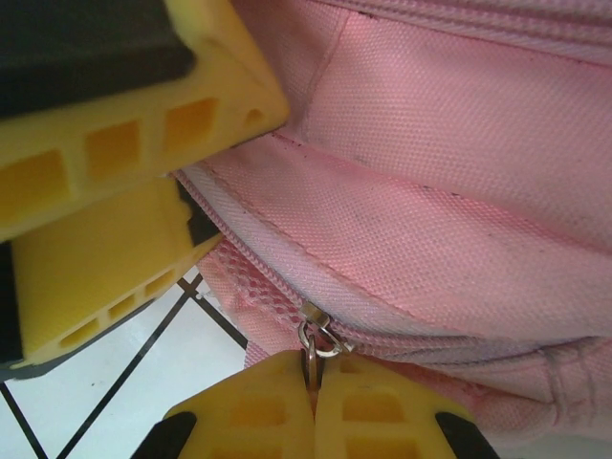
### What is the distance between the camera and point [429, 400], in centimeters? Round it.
7 centimeters

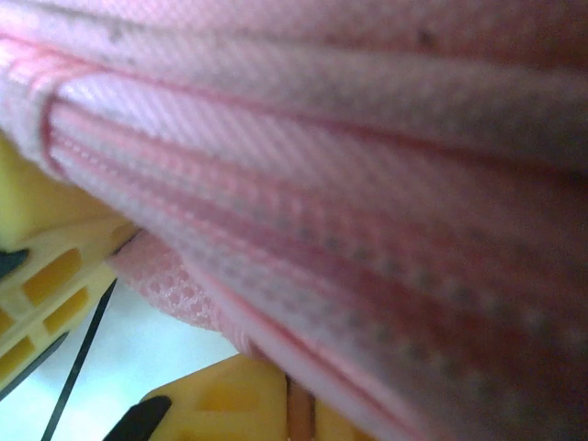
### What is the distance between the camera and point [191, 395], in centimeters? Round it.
6 centimeters

